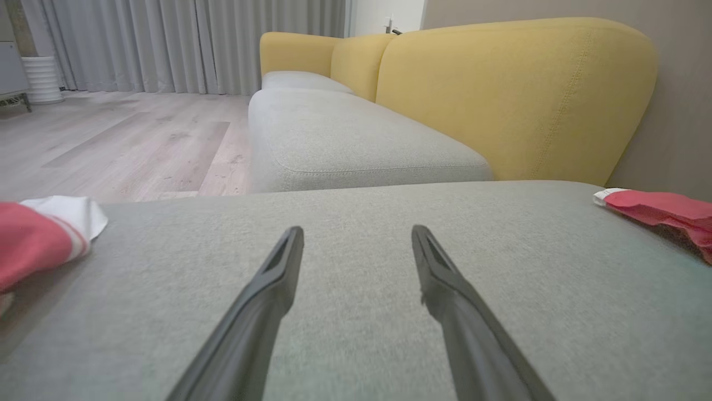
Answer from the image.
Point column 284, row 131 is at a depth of 0.7 m.
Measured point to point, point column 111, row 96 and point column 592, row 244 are 3.5 m apart.
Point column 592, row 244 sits 0.3 m from the camera.
